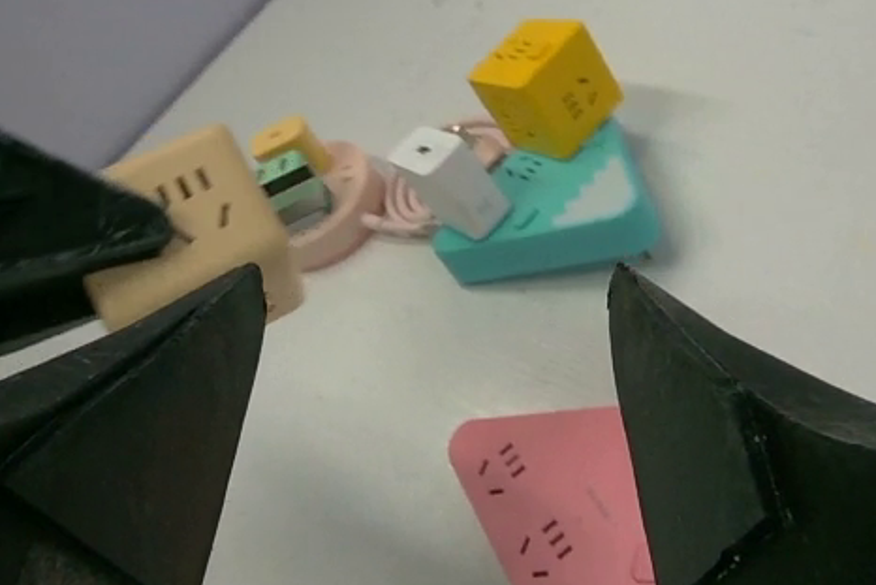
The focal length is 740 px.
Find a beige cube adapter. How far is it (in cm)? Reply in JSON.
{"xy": [200, 175], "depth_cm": 22.9}
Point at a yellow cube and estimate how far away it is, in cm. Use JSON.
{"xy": [546, 85], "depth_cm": 42.0}
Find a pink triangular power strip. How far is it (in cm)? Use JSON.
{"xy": [549, 486], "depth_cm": 32.7}
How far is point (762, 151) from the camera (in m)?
0.436
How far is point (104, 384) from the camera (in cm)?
8.8
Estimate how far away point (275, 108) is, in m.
0.687
